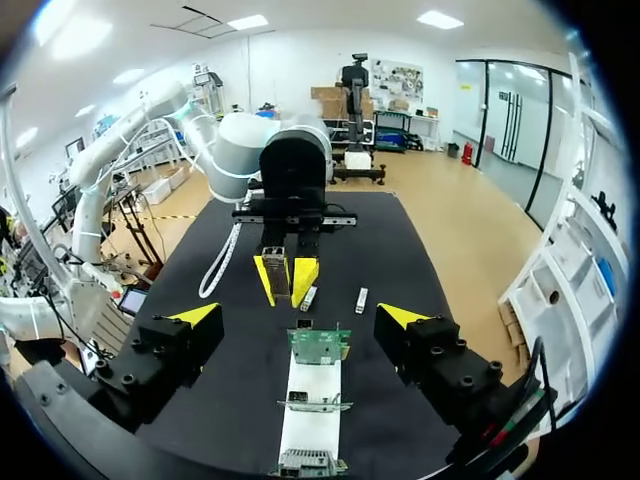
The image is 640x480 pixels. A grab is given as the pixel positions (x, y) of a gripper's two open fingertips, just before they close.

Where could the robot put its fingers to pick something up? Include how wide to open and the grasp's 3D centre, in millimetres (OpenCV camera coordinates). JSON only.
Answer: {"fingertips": [[337, 323], [340, 362]], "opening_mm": 49, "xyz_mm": [37, 122, 210]}

